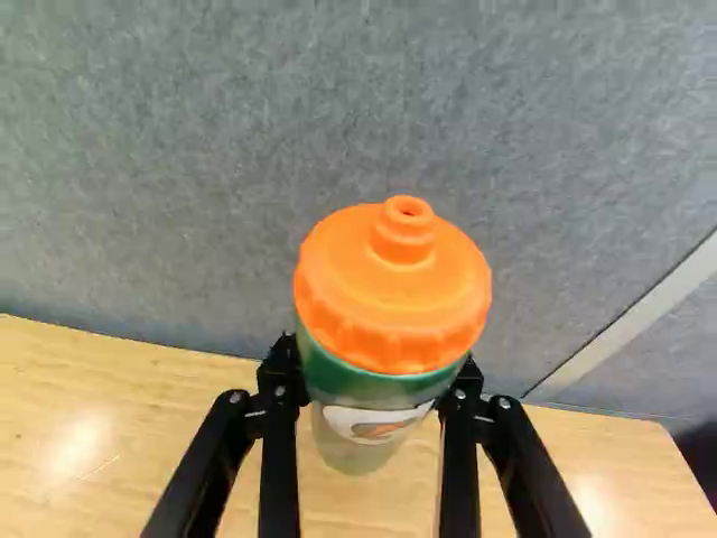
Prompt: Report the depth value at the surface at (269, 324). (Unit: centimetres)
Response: 34.3 centimetres.

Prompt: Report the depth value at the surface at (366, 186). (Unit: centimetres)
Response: 21.6 centimetres.

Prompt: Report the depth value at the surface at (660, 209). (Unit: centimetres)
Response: 20.7 centimetres.

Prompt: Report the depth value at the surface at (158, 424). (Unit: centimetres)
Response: 28.6 centimetres.

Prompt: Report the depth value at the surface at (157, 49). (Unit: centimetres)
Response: 16.5 centimetres.

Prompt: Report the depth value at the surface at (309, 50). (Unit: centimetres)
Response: 16.2 centimetres.

